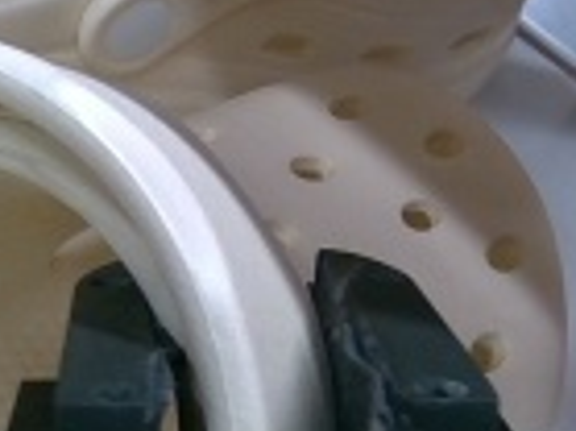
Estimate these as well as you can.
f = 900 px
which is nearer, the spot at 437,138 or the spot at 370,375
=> The spot at 370,375
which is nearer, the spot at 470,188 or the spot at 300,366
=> The spot at 300,366
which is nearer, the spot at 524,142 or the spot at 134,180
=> The spot at 134,180
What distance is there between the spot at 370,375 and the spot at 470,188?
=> About 97 mm
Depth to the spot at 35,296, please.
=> About 158 mm
